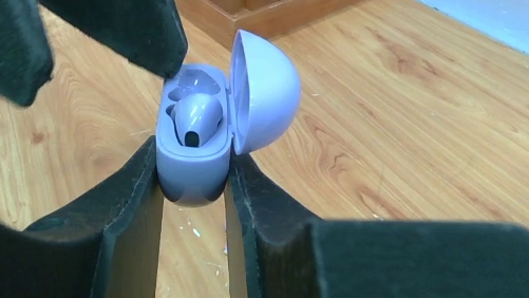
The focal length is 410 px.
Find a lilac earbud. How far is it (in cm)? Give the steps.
Position in the image: (199, 111)
Opposite edges: (175, 125), (223, 112)
Size in pixels = sqrt((223 - 175)^2 + (125 - 112)^2) = 50 px
Actual size: about 1.4 cm
Depth = focal length * actual size / size in pixels = 410 * 1.4 / 50 = 11.5 cm
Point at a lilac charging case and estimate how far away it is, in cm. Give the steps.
Position in the image: (260, 96)
Opposite edges: (157, 173), (281, 50)
Size in pixels = sqrt((281 - 157)^2 + (173 - 50)^2) = 175 px
Actual size: about 4.7 cm
Depth = focal length * actual size / size in pixels = 410 * 4.7 / 175 = 11.0 cm
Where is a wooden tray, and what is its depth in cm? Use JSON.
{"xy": [271, 3], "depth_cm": 54.3}
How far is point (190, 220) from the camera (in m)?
0.34
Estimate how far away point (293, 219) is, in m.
0.08
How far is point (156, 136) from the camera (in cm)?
11.0
